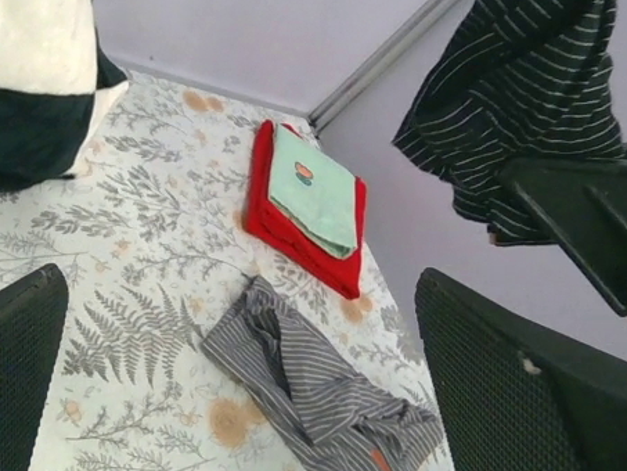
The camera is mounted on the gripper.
Question: Is the spot at pixel [198, 56] nearer to the camera than the spot at pixel [116, 10], or the other way round? Use a full sentence.
Answer: Weighing the spot at pixel [116, 10] against the spot at pixel [198, 56] for camera distance, the nearer is the spot at pixel [116, 10].

Question: hey which is further back, the spot at pixel [107, 434] or the spot at pixel [309, 323]
Use a full sentence.
Answer: In this photo, of the spot at pixel [107, 434] and the spot at pixel [309, 323], the more distant one is the spot at pixel [309, 323].

Question: Let me know whether the spot at pixel [71, 168] is farther from the camera than 230 mm. Write 1 for yes and 0 for no.
Answer: 1

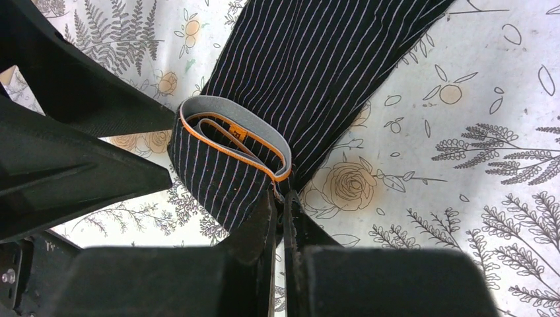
Question: Is the spot at pixel [101, 35] nearer to the camera than the spot at pixel [461, 220], or the other way round? Use a full sentence.
Answer: Weighing the spot at pixel [461, 220] against the spot at pixel [101, 35] for camera distance, the nearer is the spot at pixel [461, 220].

Question: Let me know whether the spot at pixel [522, 174] is farther from the camera than 200 mm. Write 1 for yes and 0 for no.
Answer: 0

